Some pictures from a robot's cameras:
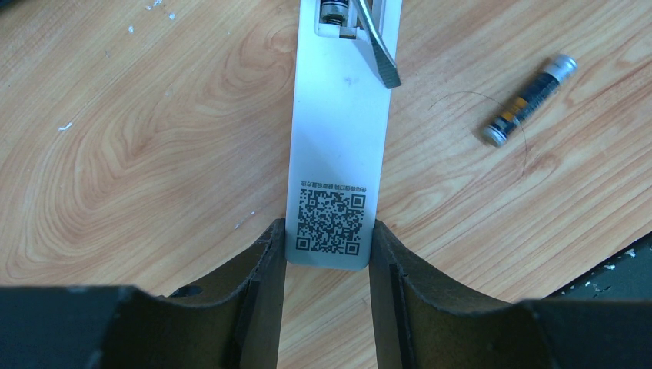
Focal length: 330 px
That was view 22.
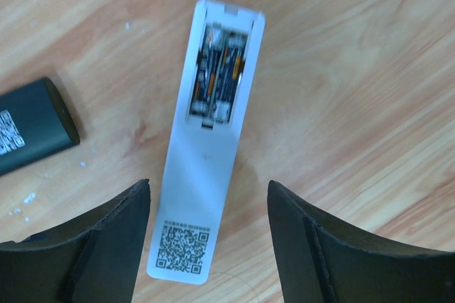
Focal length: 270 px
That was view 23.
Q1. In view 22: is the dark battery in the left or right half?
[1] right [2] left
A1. [1] right

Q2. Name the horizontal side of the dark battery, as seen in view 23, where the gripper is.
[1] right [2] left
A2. [1] right

